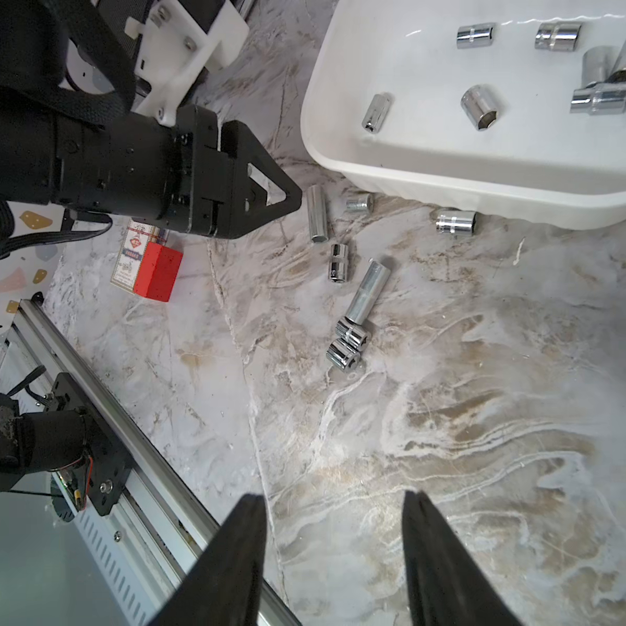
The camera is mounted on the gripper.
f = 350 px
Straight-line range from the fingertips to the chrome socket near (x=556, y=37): 31.5 cm.
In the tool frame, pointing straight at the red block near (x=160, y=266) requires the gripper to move down.
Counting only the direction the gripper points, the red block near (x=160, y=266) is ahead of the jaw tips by 31.8 cm.
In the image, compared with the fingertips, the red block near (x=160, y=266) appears higher.
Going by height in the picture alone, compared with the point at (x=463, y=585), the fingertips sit higher.
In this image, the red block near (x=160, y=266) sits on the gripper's left.
